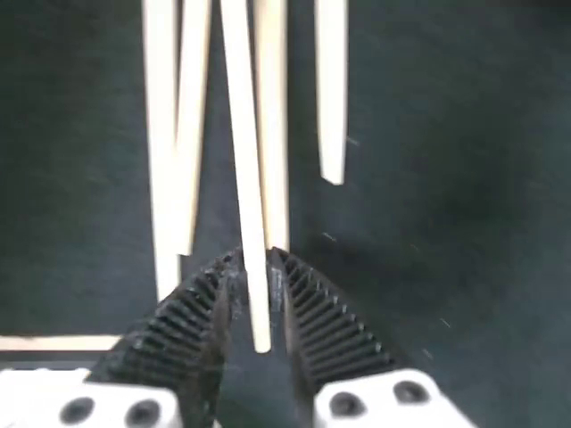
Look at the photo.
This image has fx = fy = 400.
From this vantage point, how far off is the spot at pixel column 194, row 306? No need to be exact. I'd estimate 10 centimetres.
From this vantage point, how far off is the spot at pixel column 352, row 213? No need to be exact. I'd estimate 15 centimetres.
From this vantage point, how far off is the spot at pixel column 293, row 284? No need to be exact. I'd estimate 12 centimetres.
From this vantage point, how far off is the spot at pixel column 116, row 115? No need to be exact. I'd estimate 13 centimetres.
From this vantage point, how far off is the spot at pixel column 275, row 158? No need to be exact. I'd estimate 14 centimetres.
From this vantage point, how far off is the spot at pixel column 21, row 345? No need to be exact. I'd estimate 16 centimetres.
